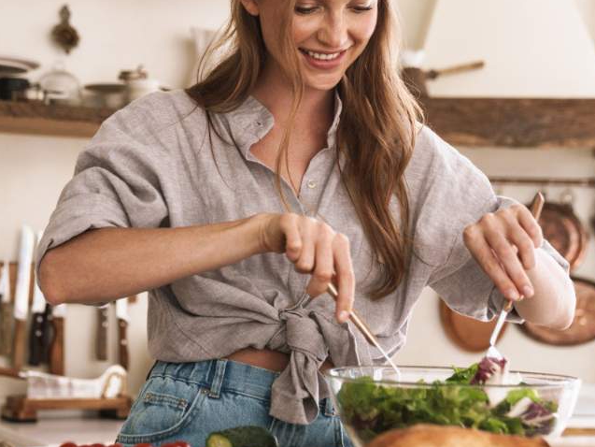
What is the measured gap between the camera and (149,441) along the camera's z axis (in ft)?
4.72

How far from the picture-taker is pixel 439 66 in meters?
3.27

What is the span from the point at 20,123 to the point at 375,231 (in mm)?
1424

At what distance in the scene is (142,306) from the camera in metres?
3.12

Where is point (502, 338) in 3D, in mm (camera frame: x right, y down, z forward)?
(619, 350, 3453)

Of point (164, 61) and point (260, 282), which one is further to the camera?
point (164, 61)

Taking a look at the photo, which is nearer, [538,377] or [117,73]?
[538,377]

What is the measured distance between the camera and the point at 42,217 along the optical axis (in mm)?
2987

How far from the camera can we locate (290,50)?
5.04 ft

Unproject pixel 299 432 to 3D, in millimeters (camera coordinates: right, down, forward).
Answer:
(2, 275, 1482)

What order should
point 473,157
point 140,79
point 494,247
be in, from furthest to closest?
point 473,157 > point 140,79 > point 494,247

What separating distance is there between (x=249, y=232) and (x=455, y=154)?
1.73ft

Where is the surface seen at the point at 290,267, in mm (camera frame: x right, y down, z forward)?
(-9, 60, 1529)

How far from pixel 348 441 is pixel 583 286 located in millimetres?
2099

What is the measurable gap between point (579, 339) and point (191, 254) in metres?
2.39

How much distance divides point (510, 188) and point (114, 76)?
4.15 feet

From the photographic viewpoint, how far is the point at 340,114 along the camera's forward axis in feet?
5.49

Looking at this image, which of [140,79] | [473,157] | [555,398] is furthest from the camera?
[473,157]

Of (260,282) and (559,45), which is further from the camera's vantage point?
(559,45)

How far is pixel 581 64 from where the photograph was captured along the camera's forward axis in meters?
3.30

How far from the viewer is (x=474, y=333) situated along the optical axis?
11.2 feet

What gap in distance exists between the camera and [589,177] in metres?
3.54

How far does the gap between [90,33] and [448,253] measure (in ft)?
5.63
